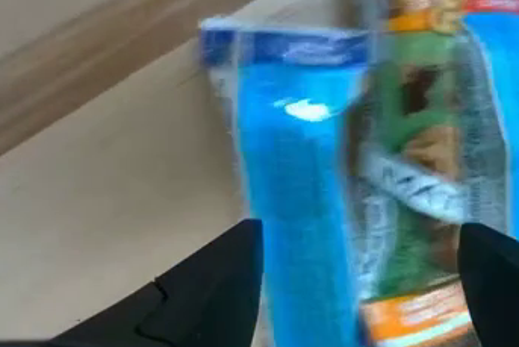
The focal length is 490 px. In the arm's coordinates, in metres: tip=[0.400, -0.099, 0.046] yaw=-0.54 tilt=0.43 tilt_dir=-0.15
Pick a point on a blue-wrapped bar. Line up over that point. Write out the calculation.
Blue-wrapped bar: at (300, 262)
Where the gripper would land: (332, 220)
Error right in the image ≈ -0.009 m
Error up in the image ≈ -0.011 m
Image right, in the arm's axes = (cos(yaw), sin(yaw)) = (cos(-0.54), sin(-0.54)) = (0.858, -0.514)
Image up, in the arm's axes = (-sin(yaw), cos(yaw)) = (0.514, 0.858)
Move = error right × image right + error up × image up = -0.009 × (0.858, -0.514) + (-0.011) × (0.514, 0.858) = (-0.013, -0.005) m
Goal = tip + move = (0.400, -0.099) + (-0.013, -0.005) = (0.387, -0.104) m
Length of the move = √((-0.013)² + (-0.005)²) = 0.014 m
Lined up to begin with (within 0.02 m)? 0.014 < 0.02, so yes
